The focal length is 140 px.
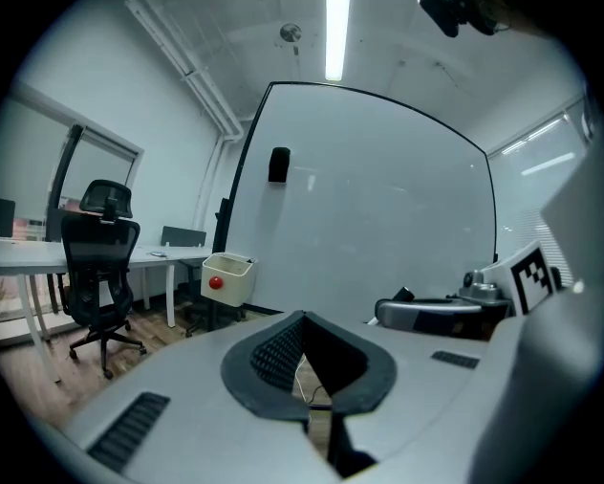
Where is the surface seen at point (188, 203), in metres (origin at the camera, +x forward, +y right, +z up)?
(1.849, -1.746, 0.599)

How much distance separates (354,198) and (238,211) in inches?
13.84

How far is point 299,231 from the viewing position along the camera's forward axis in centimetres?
40.7

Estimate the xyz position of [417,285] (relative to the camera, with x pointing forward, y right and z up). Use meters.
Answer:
(0.392, 0.380, -0.144)

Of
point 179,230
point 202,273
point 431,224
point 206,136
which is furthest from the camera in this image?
point 206,136

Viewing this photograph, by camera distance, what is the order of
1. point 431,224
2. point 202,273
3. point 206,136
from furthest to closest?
point 206,136, point 431,224, point 202,273

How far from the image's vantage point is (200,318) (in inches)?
47.81

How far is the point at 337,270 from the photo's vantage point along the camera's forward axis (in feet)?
1.321

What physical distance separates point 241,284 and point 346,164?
0.454m

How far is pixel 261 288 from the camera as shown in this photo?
0.410m

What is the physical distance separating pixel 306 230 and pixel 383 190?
0.896 feet

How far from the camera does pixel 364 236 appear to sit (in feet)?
1.315

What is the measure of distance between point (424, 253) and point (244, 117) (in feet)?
10.445

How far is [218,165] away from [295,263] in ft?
8.771

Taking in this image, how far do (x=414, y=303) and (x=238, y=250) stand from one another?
1.404 feet

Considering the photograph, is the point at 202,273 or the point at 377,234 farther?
the point at 377,234

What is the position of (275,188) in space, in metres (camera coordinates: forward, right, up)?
(0.412, -0.078, 0.159)

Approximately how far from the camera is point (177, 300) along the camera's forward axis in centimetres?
152.1

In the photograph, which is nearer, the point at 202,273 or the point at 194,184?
the point at 202,273

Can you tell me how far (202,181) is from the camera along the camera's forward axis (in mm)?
2010

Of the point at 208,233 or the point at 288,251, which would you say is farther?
the point at 208,233

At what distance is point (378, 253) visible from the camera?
15.69 inches

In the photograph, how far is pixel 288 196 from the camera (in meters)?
0.410
